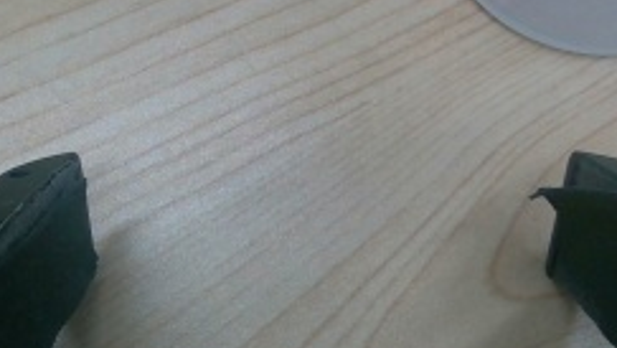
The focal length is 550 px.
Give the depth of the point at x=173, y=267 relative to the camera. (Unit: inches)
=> 4.0 in.
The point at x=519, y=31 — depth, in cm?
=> 12.7 cm.
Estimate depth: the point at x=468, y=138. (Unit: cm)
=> 11.6 cm.
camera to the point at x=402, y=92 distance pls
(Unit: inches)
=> 4.7 in.
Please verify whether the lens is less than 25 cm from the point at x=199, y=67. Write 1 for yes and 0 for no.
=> 1
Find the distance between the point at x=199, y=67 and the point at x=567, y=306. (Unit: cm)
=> 8.7 cm.
